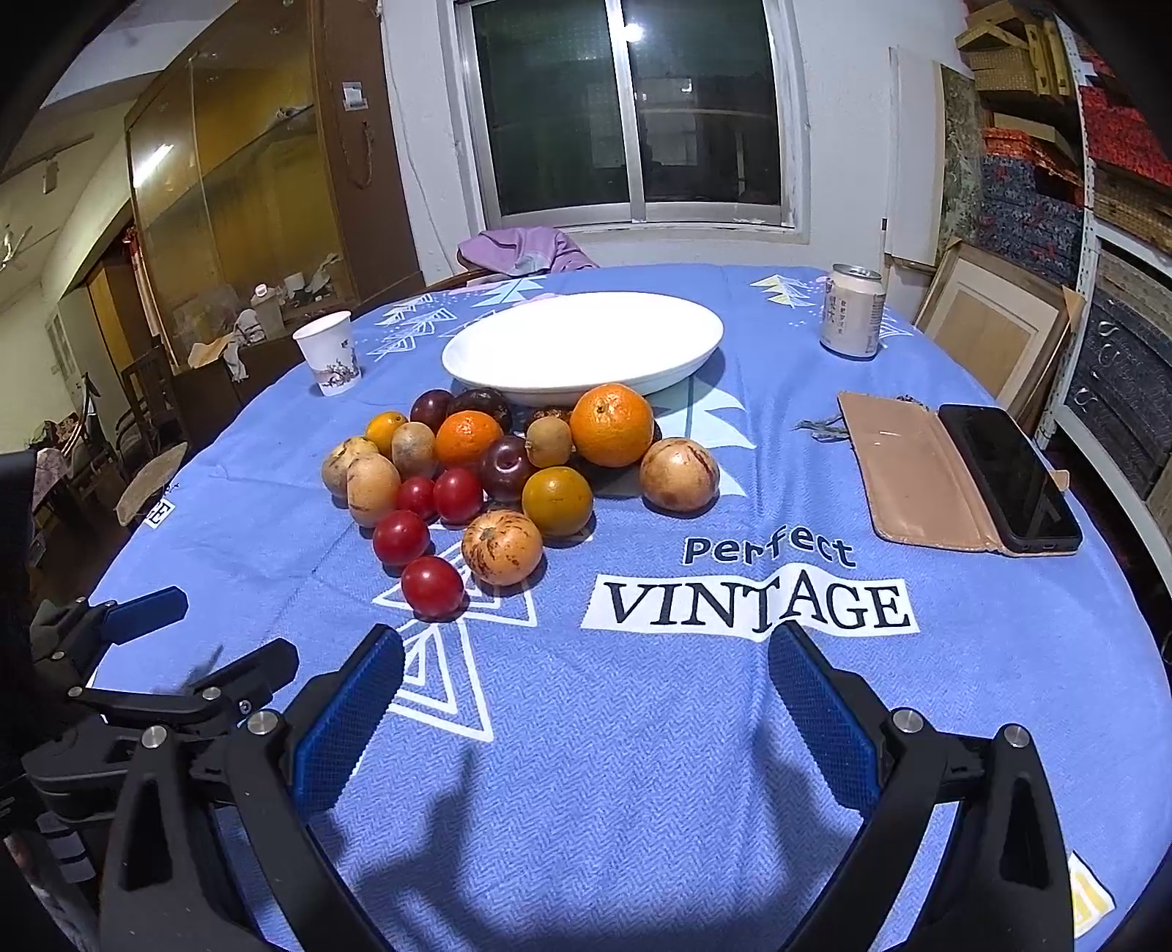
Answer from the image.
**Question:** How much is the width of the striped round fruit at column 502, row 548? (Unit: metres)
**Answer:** The width of the striped round fruit at column 502, row 548 is 0.038 metres.

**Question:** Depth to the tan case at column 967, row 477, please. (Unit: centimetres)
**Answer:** The tan case at column 967, row 477 sits 23.5 centimetres from the camera.

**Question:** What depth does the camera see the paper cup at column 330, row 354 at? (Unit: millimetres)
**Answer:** In camera coordinates, the paper cup at column 330, row 354 has a depth of 425 millimetres.

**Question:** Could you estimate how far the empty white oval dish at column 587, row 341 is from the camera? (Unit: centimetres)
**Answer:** In this image, the depth of the empty white oval dish at column 587, row 341 is roughly 44.1 centimetres.

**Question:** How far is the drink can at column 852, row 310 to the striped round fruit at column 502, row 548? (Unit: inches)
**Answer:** The actual distance between the drink can at column 852, row 310 and the striped round fruit at column 502, row 548 is close to 15.5 inches.

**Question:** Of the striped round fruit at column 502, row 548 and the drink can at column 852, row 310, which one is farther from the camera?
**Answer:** Between the drink can at column 852, row 310 and the striped round fruit at column 502, row 548, the greater distance from the camera belongs to the drink can.

